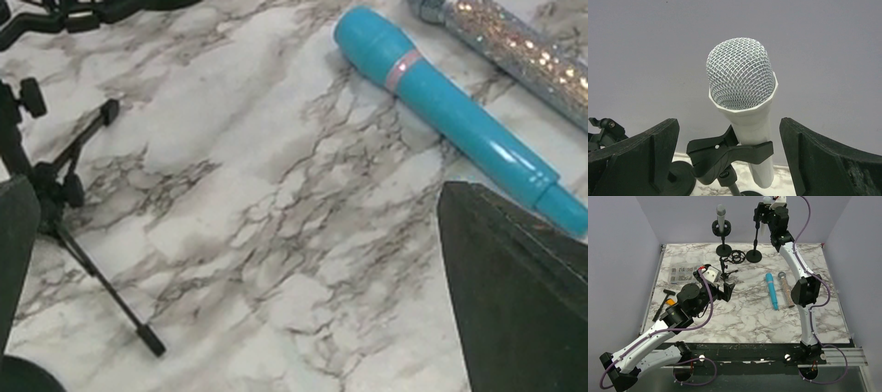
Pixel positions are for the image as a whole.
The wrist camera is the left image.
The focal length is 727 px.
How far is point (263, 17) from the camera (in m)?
0.623
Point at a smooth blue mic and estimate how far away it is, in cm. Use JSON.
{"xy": [463, 120], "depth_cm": 52.3}
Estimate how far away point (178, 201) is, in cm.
51.4
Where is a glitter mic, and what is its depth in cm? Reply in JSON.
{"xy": [536, 65], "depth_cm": 55.7}
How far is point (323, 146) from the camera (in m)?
0.543
